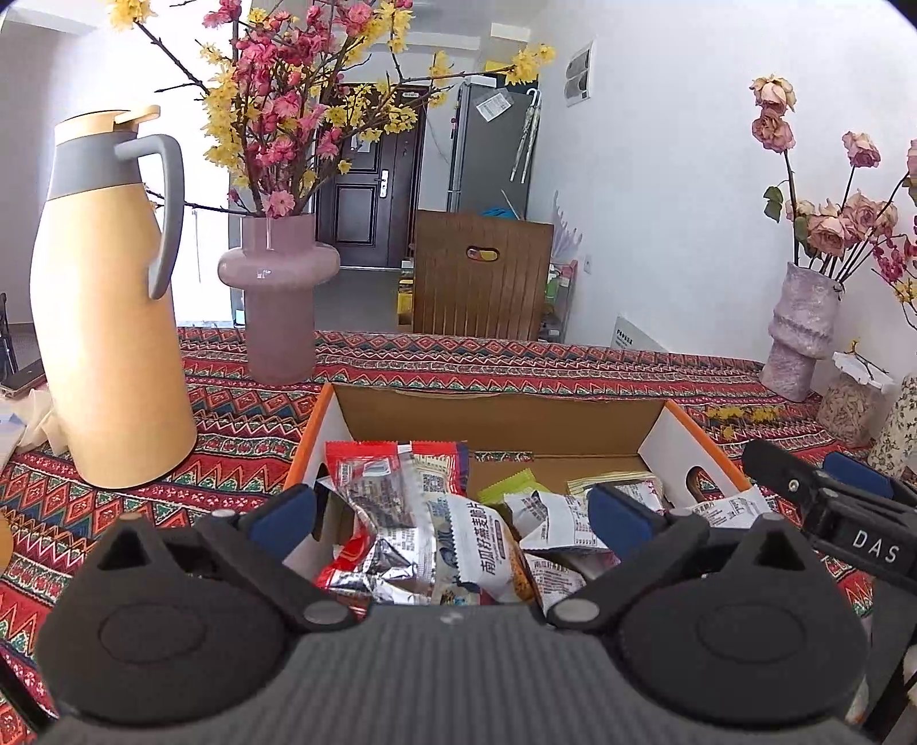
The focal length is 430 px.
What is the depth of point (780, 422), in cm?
52.1
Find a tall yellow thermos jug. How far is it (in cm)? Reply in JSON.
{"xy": [109, 304], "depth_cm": 23.5}
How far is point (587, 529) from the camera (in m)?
0.250
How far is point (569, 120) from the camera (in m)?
2.029
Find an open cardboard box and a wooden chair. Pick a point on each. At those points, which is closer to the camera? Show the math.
Open cardboard box: pixel (504, 410), depth ≈ 37.7 cm
Wooden chair: pixel (478, 275), depth ≈ 118.6 cm
Compare the depths: 37.7 < 118.6
Closer: open cardboard box
